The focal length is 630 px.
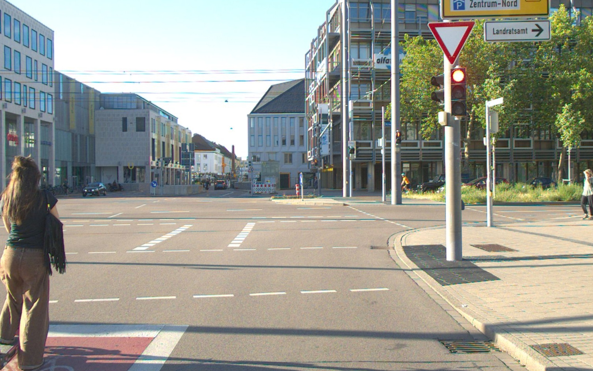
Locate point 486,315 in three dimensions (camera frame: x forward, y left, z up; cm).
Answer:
(678, -205, -134)

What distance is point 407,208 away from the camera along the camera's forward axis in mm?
26364

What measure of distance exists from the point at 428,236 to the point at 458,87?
4514 centimetres

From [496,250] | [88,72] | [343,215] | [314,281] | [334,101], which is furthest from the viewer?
[334,101]

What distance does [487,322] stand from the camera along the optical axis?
21.4ft

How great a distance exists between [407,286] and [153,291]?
3.43m

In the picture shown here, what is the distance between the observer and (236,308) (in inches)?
291

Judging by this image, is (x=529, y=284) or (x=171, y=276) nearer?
(x=529, y=284)

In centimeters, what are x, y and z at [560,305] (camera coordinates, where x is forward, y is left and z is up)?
(710, -300, -130)

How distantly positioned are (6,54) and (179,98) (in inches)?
1781

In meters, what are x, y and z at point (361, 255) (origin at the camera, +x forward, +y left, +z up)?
(12.03, -1.24, -1.27)

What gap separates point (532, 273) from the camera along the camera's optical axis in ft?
30.4

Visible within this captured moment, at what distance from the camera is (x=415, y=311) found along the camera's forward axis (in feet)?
23.5

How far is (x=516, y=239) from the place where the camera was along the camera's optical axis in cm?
1412

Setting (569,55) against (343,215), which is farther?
(569,55)

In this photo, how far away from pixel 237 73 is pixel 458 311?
2816 centimetres

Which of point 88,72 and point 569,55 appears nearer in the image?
point 88,72

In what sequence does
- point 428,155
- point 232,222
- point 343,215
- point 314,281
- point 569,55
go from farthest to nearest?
point 428,155, point 569,55, point 343,215, point 232,222, point 314,281

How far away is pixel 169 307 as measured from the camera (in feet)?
24.3

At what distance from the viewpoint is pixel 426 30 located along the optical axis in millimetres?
11091

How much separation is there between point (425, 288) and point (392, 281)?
2.22ft

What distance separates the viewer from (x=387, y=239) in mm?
14872

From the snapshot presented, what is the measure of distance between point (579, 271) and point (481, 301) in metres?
2.56
